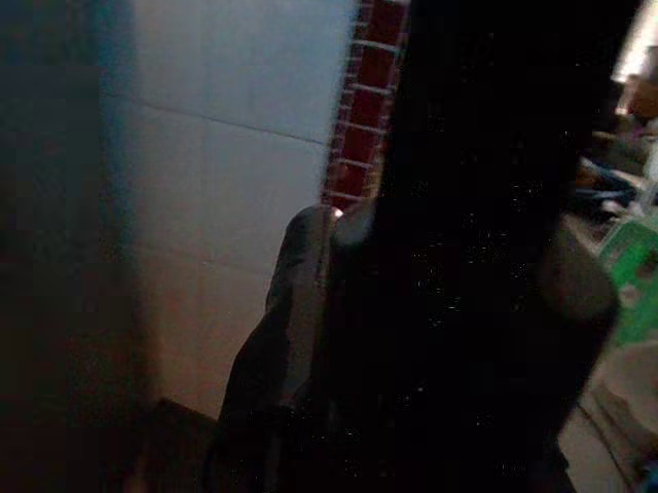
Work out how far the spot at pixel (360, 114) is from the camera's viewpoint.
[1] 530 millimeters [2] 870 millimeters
1

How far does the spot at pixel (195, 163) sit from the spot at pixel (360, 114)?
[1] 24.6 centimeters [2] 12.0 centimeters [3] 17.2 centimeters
1

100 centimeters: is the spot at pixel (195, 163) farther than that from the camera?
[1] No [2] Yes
1

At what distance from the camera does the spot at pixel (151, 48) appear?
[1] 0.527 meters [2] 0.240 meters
1

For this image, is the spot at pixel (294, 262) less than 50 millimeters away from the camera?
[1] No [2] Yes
1

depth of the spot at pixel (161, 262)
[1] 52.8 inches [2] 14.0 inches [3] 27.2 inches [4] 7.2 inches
3

